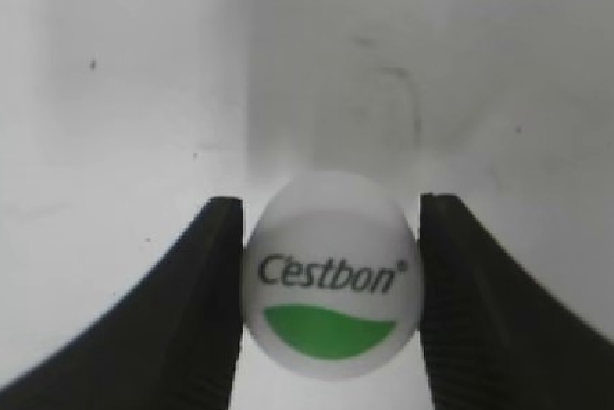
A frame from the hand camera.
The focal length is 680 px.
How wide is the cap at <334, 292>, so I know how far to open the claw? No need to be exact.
Approx. 3 cm
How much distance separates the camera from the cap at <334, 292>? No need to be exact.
Approx. 11 cm
